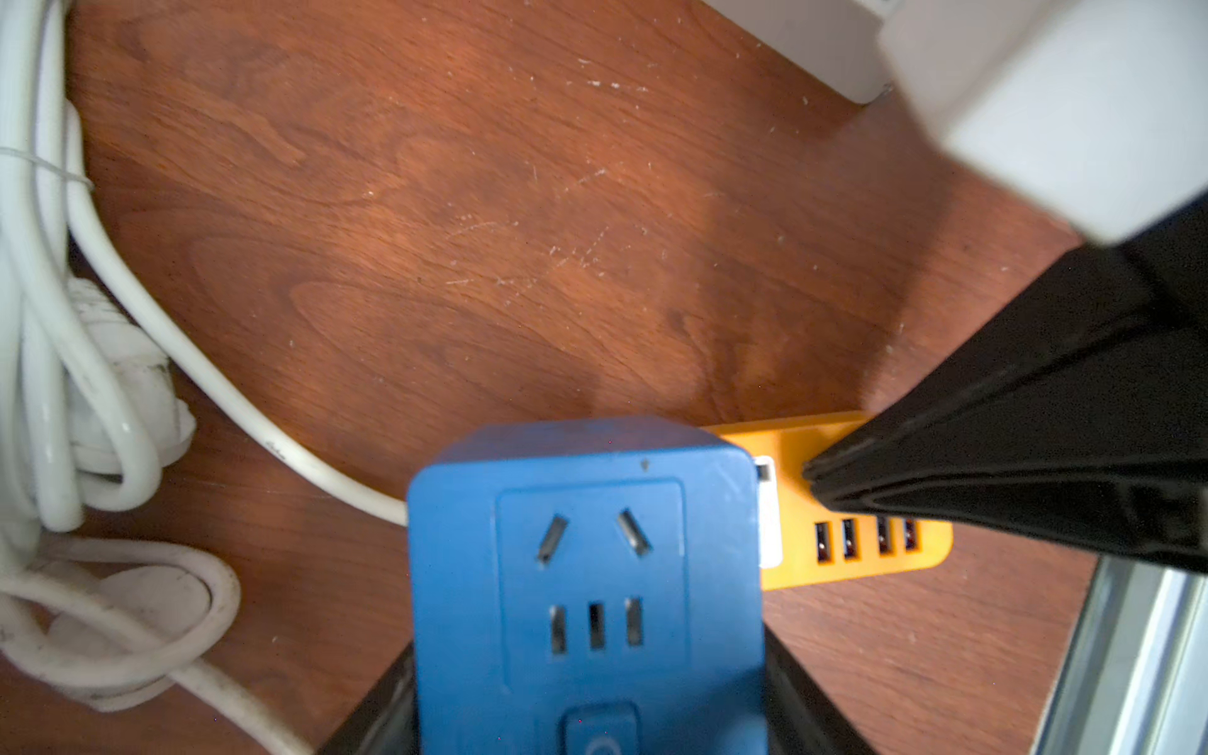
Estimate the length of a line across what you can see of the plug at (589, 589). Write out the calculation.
Actual size ≈ 5.8 cm
Endpoints: (412, 597), (759, 583)
Size in pixels = √((759 − 412)² + (597 − 583)²) = 347 px
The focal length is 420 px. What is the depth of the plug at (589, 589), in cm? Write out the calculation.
Distance = focal length × actual size / size in pixels = 420 × 5.8 / 347 = 7.0 cm
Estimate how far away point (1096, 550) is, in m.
0.100
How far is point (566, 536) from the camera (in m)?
0.070
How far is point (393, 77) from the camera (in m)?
0.159
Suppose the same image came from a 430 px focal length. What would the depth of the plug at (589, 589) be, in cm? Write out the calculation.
Distance = focal length × actual size / size in pixels = 430 × 5.8 / 347 = 7.2 cm
